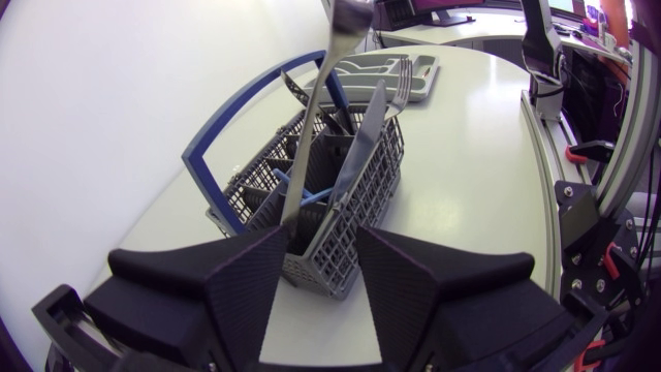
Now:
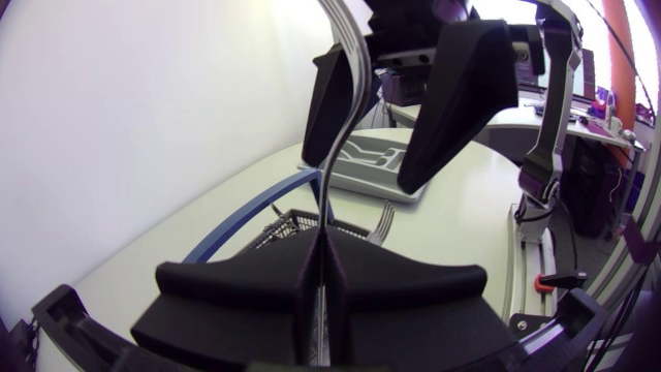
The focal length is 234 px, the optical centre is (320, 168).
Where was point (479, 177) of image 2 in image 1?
[483, 75]
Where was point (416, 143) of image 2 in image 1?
moved
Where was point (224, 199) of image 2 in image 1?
[230, 141]
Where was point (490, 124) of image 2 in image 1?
[481, 34]
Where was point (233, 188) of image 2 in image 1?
[237, 129]
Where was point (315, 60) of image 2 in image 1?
out of view
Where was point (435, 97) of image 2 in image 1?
moved
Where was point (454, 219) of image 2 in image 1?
[469, 109]
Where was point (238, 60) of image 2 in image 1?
[218, 9]
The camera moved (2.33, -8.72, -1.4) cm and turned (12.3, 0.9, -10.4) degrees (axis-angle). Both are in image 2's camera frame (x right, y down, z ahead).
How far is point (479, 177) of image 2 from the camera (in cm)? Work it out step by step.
Match in image 1: (483, 75)
Lens distortion: too large to triangulate
Depth ≈ 55.4 cm
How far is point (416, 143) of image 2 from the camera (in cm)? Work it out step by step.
Match in image 1: it moved, so can't triangulate
Depth ≈ 7.9 cm
